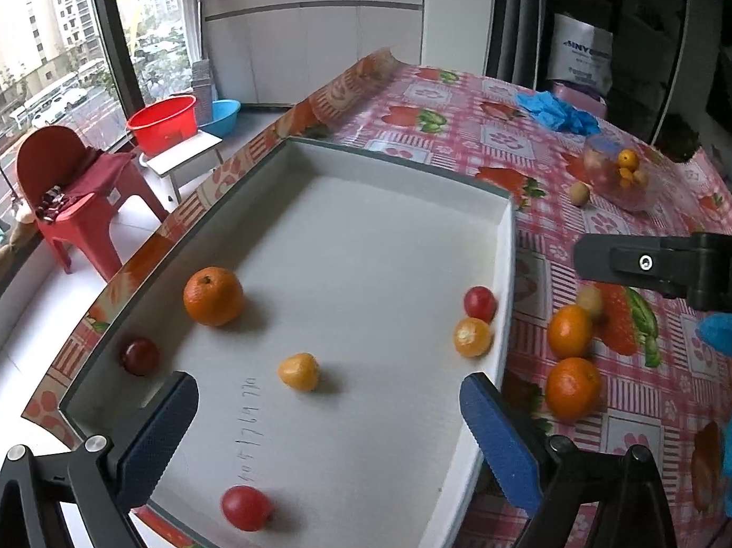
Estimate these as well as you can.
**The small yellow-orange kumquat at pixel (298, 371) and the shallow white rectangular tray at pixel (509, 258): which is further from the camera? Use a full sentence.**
Of the pair the small yellow-orange kumquat at pixel (298, 371) and the shallow white rectangular tray at pixel (509, 258), the one farther out is the shallow white rectangular tray.

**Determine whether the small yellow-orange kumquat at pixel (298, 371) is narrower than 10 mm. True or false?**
false

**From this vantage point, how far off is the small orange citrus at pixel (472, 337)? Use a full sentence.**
Along the camera's viewing axis, the small orange citrus at pixel (472, 337) is 17.3 cm out.

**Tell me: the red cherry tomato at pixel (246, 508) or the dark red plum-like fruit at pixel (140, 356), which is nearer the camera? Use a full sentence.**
Of the two, the red cherry tomato at pixel (246, 508) and the dark red plum-like fruit at pixel (140, 356), the one nearest the camera is the red cherry tomato.

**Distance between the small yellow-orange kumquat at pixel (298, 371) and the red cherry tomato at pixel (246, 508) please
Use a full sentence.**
Between the small yellow-orange kumquat at pixel (298, 371) and the red cherry tomato at pixel (246, 508), the distance is 7.5 cm.

